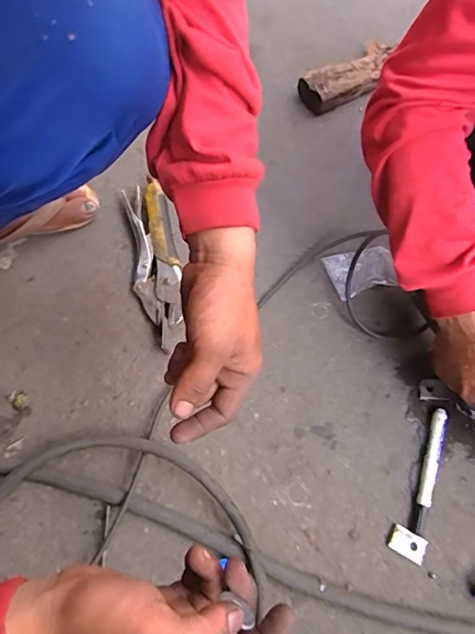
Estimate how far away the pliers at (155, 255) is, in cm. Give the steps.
Opposite edges: (147, 177), (168, 354)
Actual span across the line of sight ≈ 22.7 cm
Span in the image = √((168 − 147)² + (354 − 177)²) = 178 px
Focal length ≈ 470 px
Distance from the camera = focal length × actual span ÷ span in the image = 470 × 22.7 ÷ 178 = 59.9 cm
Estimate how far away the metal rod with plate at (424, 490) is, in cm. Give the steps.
Opposite edges: (446, 411), (399, 554)
Actual span across the line of sight ≈ 16.6 cm
Span in the image = √((446 − 399)² + (554 − 411)²) = 151 px
Distance from the camera = focal length × actual span ÷ span in the image = 470 × 16.6 ÷ 151 = 51.7 cm
